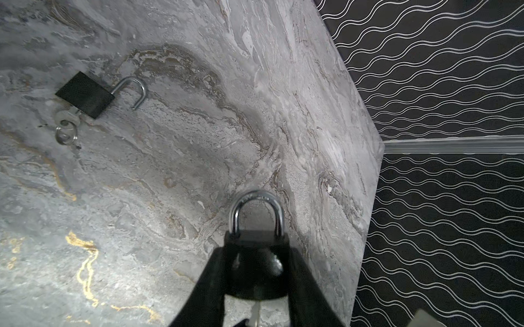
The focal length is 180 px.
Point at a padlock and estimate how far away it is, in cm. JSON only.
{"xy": [255, 250], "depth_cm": 7.9}
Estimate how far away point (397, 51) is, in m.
0.47
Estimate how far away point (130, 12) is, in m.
0.20
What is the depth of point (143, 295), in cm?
20.7
